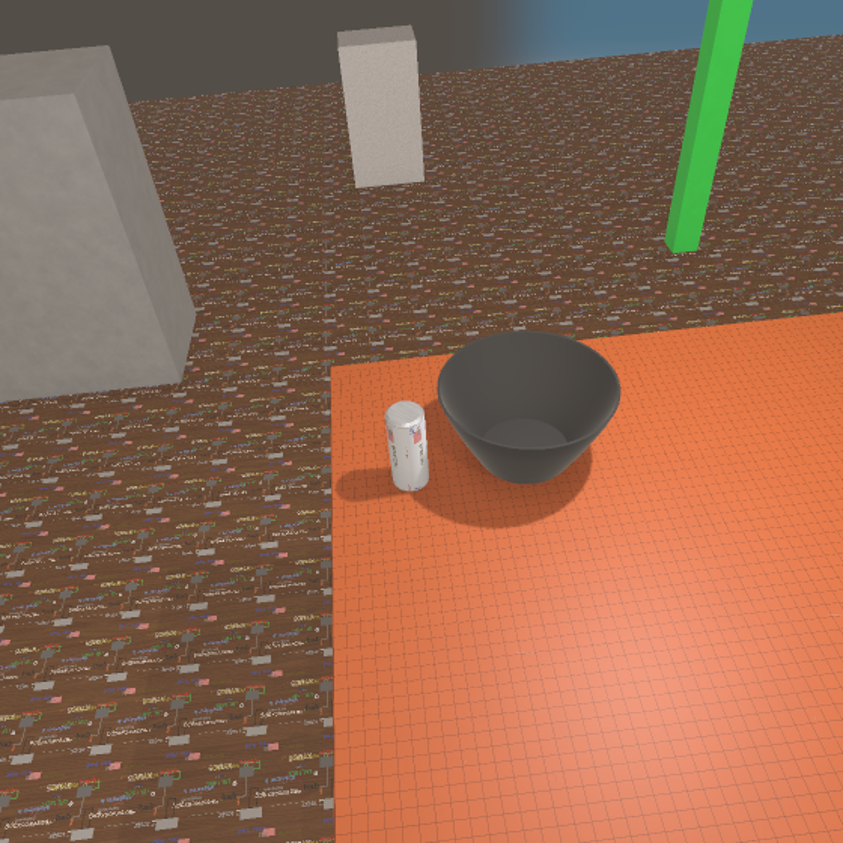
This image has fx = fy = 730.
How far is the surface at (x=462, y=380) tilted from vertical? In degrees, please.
23

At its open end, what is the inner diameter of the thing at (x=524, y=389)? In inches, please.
9.6

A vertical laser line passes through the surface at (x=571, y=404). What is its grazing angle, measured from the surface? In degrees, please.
25

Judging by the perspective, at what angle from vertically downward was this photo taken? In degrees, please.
47

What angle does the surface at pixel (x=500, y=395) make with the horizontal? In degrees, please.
64

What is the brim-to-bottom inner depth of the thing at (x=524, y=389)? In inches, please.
5.0

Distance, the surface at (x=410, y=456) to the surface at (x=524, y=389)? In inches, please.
9.5

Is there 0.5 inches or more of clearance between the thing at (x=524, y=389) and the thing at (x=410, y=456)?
Yes.

